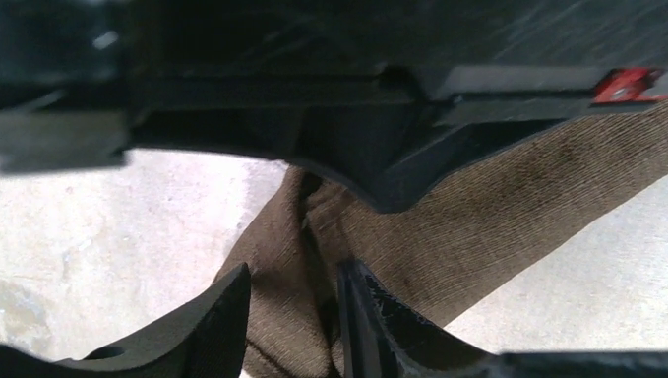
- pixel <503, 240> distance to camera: 0.141m
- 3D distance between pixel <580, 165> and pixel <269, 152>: 0.105m
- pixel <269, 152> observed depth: 0.073m
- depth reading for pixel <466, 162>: 0.115m
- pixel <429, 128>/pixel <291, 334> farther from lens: Pixel <291, 334>
